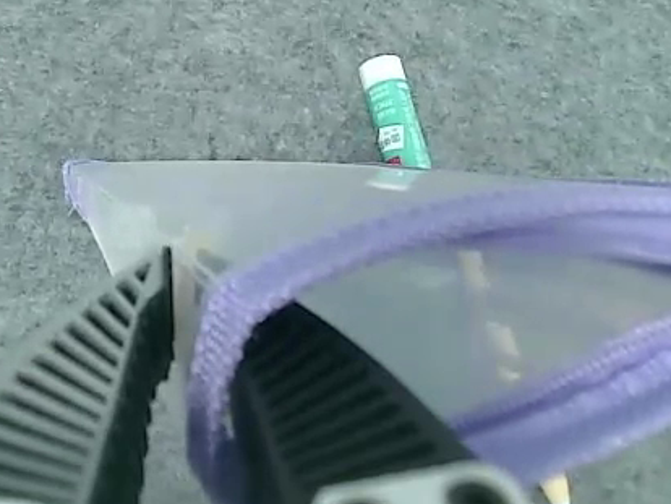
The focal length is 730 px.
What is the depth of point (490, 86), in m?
0.362
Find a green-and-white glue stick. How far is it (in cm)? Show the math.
Location: (383, 75)
Edges: (374, 120), (414, 108)
Size in the image = sqrt((414 - 374)^2 + (120 - 108)^2) = 42 px
Real size: about 1.9 cm
Distance from the camera = focal length * real size / size in the image = 730 * 1.9 / 42 = 33.0 cm
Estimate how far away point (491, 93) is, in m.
0.361
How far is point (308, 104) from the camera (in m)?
0.339
